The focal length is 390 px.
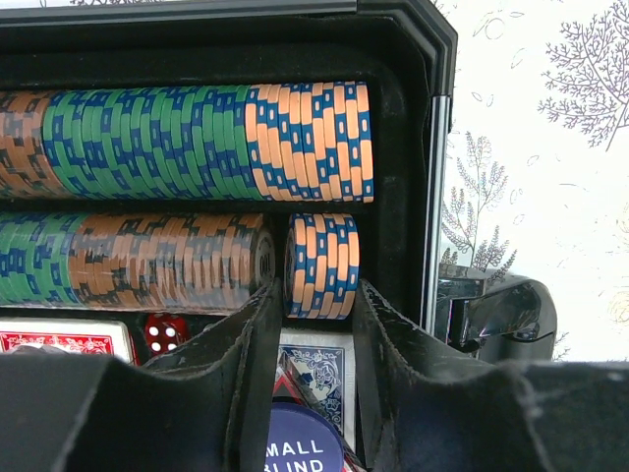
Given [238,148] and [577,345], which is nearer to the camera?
[238,148]

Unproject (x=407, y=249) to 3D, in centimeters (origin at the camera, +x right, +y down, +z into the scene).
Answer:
(2.8, 0.4, 12.6)

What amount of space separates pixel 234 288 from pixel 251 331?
0.042m

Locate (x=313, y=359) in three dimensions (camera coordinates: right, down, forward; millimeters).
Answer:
(-3, 51, 160)

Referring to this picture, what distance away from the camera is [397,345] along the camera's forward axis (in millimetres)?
82

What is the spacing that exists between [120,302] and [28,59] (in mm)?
87

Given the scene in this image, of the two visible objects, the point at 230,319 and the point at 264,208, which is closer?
the point at 230,319

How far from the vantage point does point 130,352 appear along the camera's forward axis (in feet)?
0.564

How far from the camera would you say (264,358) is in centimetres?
10.3

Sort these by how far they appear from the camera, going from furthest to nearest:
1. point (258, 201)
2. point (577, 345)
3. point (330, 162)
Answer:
point (577, 345) → point (258, 201) → point (330, 162)

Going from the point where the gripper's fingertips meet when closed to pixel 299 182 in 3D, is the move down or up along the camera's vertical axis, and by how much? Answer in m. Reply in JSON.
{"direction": "up", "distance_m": 0.037}

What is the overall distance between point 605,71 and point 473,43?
0.167ft

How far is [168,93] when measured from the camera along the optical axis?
4.89 inches

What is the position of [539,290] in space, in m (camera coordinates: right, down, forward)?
(0.086, 0.021, 0.151)

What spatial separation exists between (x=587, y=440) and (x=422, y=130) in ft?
0.309

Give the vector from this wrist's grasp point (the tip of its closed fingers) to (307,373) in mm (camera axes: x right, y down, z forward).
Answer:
(-4, 38, 13)

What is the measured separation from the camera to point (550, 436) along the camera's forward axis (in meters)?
0.030

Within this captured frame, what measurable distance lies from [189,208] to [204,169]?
0.030 metres

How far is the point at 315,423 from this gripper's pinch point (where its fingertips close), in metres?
0.054

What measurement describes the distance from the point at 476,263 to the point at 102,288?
0.150 m

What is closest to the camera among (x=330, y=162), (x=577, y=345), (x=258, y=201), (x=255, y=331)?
(x=255, y=331)

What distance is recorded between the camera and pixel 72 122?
0.124m

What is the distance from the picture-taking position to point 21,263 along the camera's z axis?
13.9 cm

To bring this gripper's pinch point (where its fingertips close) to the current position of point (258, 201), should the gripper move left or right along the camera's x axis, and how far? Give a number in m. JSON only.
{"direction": "left", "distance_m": 0.020}

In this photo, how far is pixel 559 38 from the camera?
14.3 cm

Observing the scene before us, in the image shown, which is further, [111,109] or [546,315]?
[546,315]

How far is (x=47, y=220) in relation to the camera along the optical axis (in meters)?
0.146
